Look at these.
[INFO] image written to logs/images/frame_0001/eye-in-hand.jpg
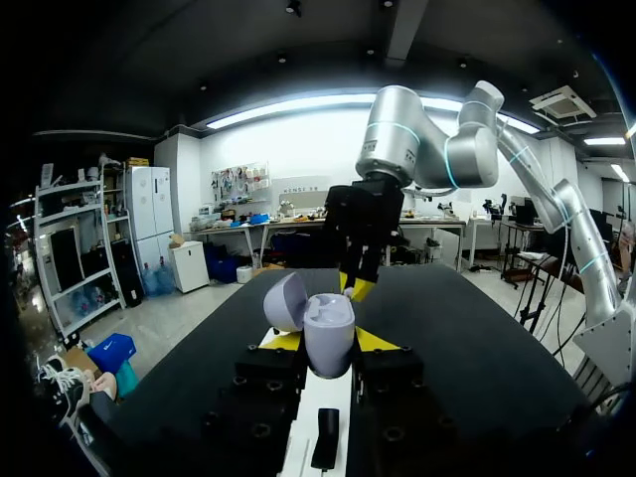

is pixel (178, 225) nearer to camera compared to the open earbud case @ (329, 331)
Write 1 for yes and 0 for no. 0
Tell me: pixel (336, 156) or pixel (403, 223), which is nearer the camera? pixel (403, 223)
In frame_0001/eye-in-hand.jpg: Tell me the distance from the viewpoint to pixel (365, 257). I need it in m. About 0.30 metres from the camera.
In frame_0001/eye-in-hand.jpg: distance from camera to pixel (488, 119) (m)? That's 0.27 metres.
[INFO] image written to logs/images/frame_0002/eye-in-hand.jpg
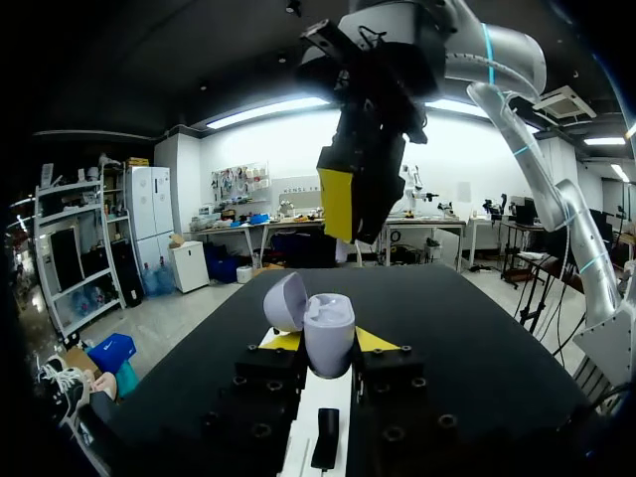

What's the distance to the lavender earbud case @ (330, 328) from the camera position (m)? Approximately 0.09 metres.
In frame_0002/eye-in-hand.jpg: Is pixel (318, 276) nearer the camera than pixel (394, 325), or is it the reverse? Pixel (394, 325) is the nearer one.
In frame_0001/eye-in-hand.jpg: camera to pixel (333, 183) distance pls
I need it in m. 3.05 metres.
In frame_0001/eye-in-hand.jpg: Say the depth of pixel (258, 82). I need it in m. 2.11 metres.
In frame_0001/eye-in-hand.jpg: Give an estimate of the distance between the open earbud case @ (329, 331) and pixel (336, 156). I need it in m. Just about 3.21 metres.
